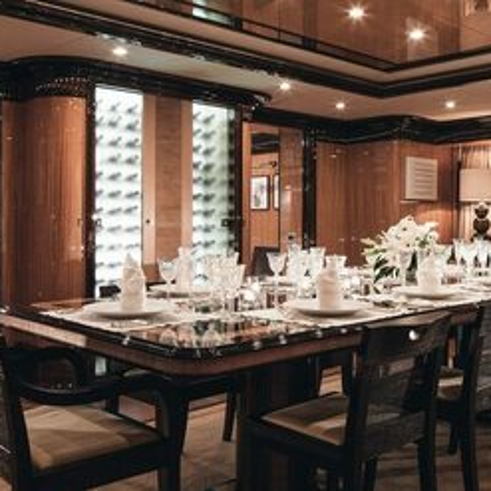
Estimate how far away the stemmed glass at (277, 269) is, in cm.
293.6
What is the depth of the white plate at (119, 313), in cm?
241.7
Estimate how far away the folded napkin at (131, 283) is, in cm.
241.0
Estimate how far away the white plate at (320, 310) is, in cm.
243.6
